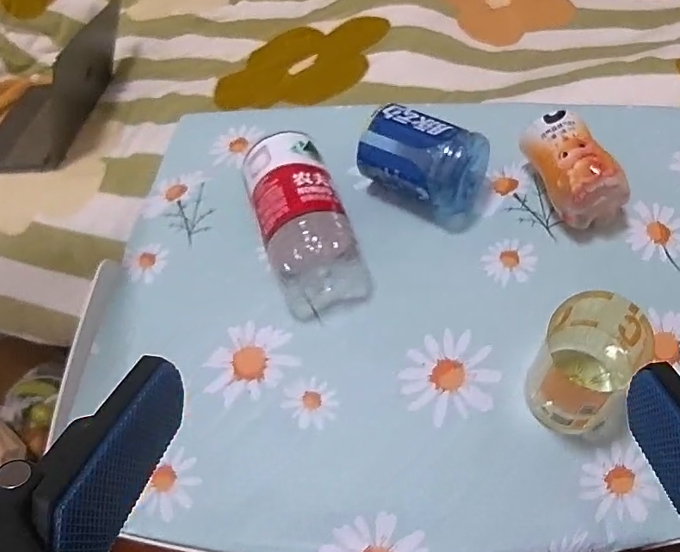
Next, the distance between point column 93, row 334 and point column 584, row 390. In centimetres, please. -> 32.3
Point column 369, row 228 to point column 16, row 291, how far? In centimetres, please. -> 67.3
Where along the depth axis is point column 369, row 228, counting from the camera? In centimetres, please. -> 40.8
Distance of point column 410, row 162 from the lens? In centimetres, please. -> 37.3
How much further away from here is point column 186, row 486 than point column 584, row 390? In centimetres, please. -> 6.1
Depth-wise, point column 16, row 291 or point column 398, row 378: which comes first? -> point column 398, row 378
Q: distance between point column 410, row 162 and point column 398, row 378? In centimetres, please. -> 15.3
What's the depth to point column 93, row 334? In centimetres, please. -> 35.7
